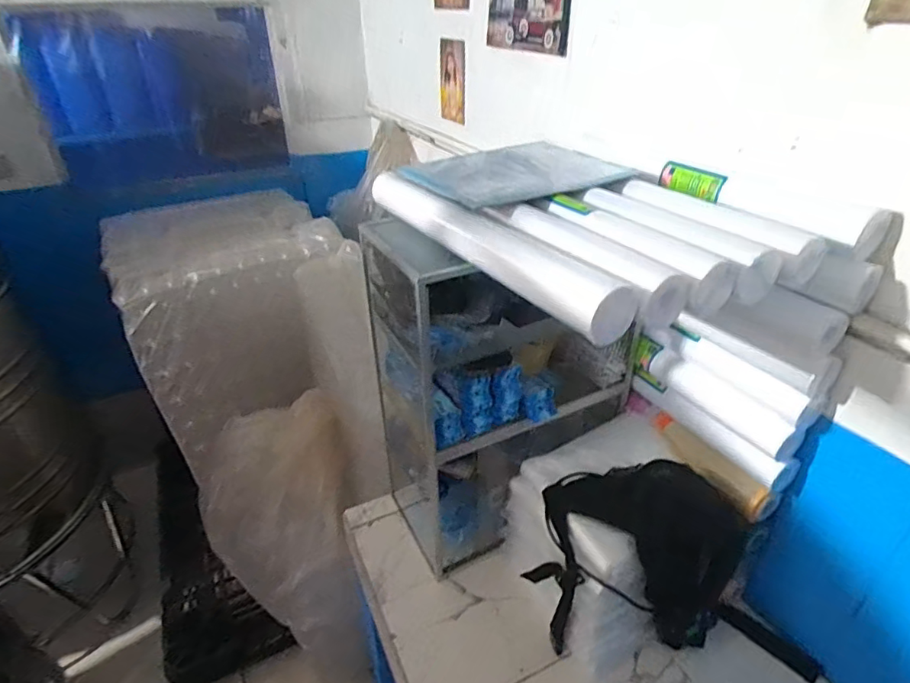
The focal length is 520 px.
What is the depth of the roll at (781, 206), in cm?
69.8
